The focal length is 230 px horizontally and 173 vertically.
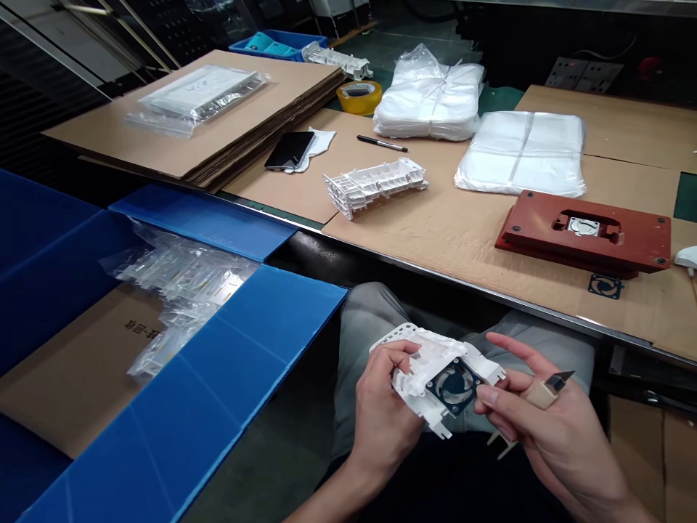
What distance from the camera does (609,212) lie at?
250 millimetres

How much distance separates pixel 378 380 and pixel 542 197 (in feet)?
1.28

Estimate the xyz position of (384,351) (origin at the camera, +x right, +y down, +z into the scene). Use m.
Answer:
(0.036, 0.120, 0.233)

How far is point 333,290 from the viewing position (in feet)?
1.12

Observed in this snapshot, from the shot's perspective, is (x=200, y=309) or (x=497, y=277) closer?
(x=497, y=277)

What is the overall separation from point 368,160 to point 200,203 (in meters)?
0.40

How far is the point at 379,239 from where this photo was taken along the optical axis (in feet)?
1.33

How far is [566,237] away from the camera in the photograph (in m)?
0.25

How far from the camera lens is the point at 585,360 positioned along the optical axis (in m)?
0.31

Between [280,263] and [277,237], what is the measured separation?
0.79 m

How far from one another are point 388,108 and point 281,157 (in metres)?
0.27

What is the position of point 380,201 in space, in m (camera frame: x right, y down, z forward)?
(0.061, -0.152, 0.444)

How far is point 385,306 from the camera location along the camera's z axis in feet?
1.73

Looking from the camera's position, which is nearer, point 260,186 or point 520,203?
point 520,203

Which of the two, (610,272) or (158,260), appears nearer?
(610,272)

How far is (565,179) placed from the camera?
1.119ft

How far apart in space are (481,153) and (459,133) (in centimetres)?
8.7

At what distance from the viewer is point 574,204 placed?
274mm

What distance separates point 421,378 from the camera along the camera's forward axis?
18.2 centimetres

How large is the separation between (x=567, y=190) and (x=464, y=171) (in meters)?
0.19

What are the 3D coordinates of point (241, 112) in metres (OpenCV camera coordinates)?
(-0.224, -0.434, 0.593)

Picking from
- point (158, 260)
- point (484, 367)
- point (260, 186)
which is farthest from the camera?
point (158, 260)

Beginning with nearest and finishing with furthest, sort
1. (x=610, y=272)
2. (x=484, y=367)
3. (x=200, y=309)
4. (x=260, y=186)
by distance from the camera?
(x=484, y=367) → (x=610, y=272) → (x=260, y=186) → (x=200, y=309)
